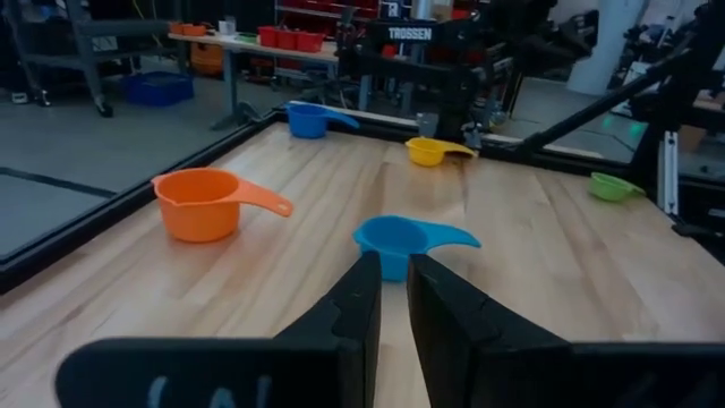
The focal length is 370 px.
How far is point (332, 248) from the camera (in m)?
0.406
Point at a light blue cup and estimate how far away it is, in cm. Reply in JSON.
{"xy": [393, 236], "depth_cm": 39.6}
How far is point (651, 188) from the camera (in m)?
0.669
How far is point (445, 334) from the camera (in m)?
0.073
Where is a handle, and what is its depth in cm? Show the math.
Position in the image: (253, 194)
Edge pixels: (236, 191), (292, 205)
Apparent size = √((292 - 236)² + (205 - 191)²) = 58 px
True size ≈ 6.0 cm
Distance from the camera = focal length · true size / apparent size = 370 · 6.0 / 58 = 38.3 cm
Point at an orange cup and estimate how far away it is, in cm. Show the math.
Position in the image: (202, 211)
Edge pixels: (162, 214), (266, 188)
Apparent size = √((266 - 162)² + (214 - 188)²) = 107 px
True size ≈ 10.5 cm
Distance from the camera = focal length · true size / apparent size = 370 · 10.5 / 107 = 36.3 cm
